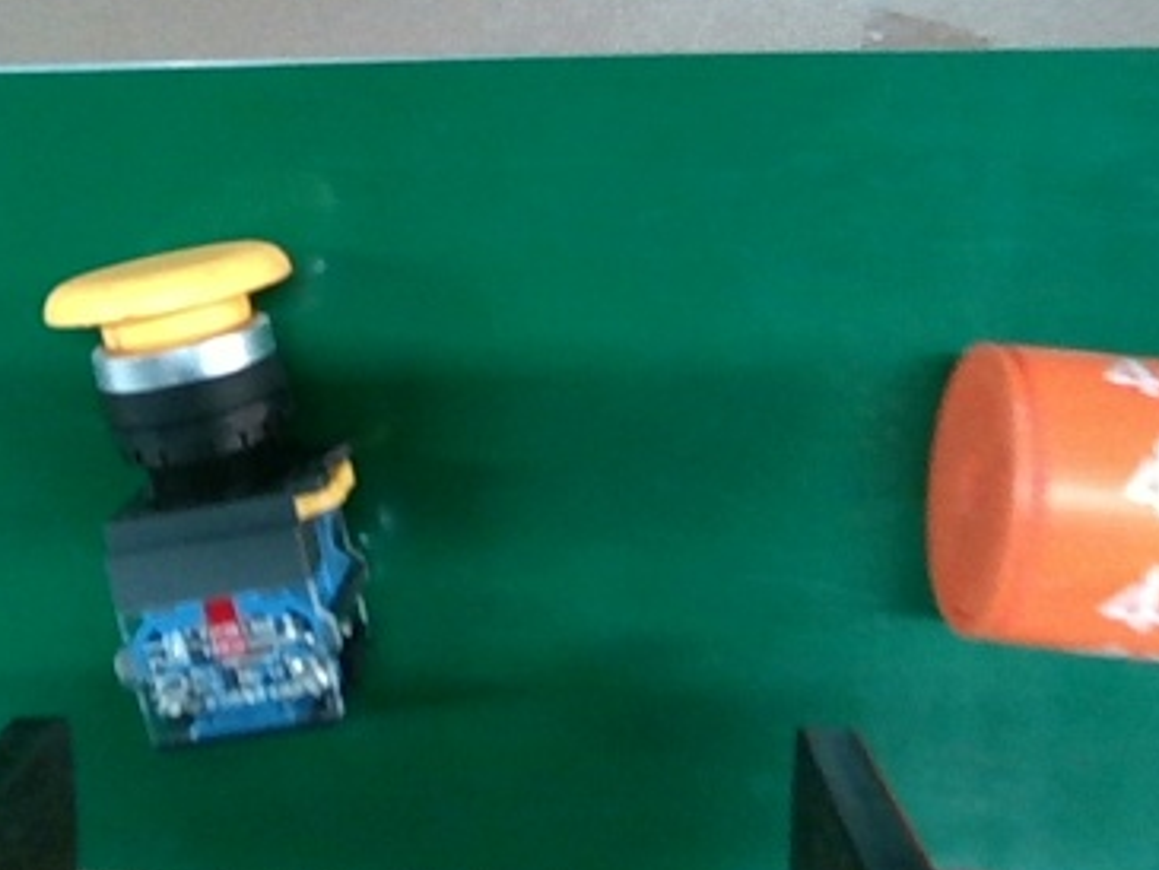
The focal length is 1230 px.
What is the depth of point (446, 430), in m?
0.209
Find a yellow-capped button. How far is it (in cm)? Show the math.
Pixel: (169, 300)
Endpoints: (60, 327), (291, 270)
Span in pixels = sqrt((291 - 60)^2 + (327 - 270)^2) = 238 px
Real span: about 3.8 cm
Depth = focal length * real span / span in pixels = 1230 * 3.8 / 238 = 19.6 cm
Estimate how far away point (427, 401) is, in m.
0.209
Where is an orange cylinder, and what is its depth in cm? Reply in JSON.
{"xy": [1128, 506], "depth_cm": 16.6}
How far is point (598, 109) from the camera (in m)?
0.201
